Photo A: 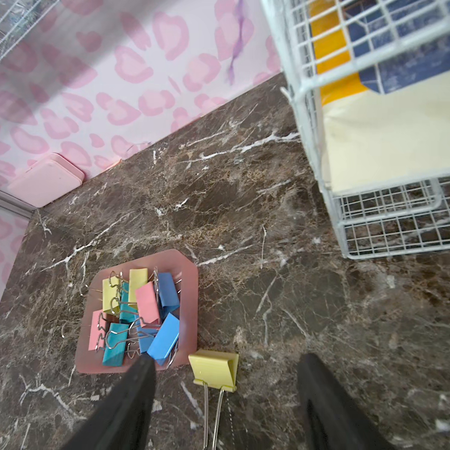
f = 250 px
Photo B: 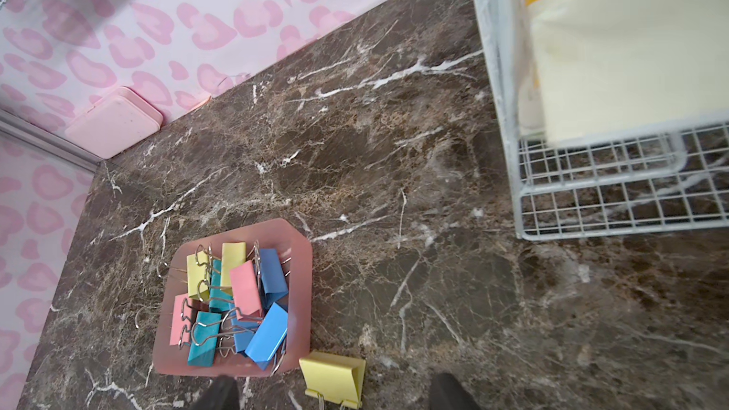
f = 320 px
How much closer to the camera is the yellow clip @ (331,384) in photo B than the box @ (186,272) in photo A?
2.5 inches.

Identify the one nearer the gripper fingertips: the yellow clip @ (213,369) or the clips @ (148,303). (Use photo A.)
The yellow clip.

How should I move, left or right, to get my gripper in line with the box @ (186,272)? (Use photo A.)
Left.

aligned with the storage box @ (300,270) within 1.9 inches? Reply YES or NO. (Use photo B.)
NO.

